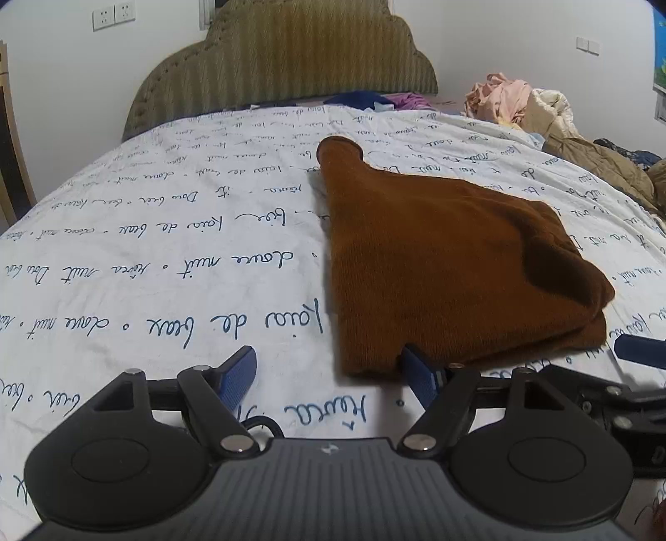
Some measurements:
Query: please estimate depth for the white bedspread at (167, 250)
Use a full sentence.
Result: The range from the camera to the white bedspread at (167, 250) is 24.9 cm.
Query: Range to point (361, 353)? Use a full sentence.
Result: Measured from the camera, point (361, 353) is 14.7 cm away.
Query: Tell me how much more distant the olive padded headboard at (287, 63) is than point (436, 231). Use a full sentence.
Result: Compared with point (436, 231), the olive padded headboard at (287, 63) is farther from the lens by 97.3 cm.
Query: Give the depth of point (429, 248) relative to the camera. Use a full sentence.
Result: The depth of point (429, 248) is 19.4 cm.
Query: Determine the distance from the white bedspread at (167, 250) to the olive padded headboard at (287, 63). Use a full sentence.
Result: Going straight from the white bedspread at (167, 250) to the olive padded headboard at (287, 63) covers 133.9 cm.
